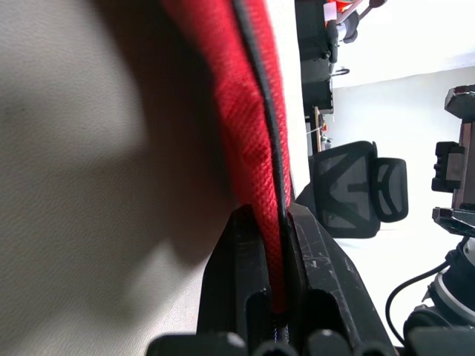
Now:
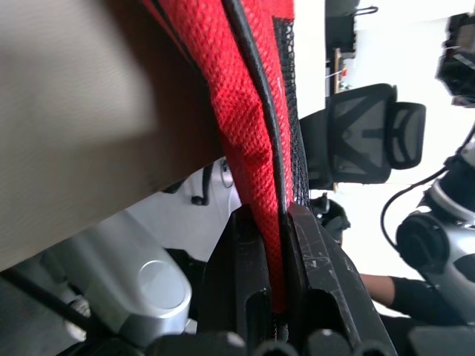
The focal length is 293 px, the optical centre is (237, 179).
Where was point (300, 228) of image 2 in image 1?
on the gripper
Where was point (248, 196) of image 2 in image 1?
on the gripper
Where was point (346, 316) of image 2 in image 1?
on the gripper
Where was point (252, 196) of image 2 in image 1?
on the gripper
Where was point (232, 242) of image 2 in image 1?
on the gripper
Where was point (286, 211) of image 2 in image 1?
on the gripper
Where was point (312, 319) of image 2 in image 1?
on the gripper
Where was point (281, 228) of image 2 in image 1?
on the gripper
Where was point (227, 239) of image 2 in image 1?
on the gripper
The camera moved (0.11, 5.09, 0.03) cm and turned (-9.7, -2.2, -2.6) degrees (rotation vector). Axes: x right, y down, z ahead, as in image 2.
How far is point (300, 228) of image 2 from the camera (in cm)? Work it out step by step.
Same point in image 1: it moves with the camera, so can't triangulate
Estimated depth ≈ 7.2 cm
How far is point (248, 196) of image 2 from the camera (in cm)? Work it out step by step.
Same point in image 1: it moves with the camera, so can't triangulate
Estimated depth ≈ 7.5 cm
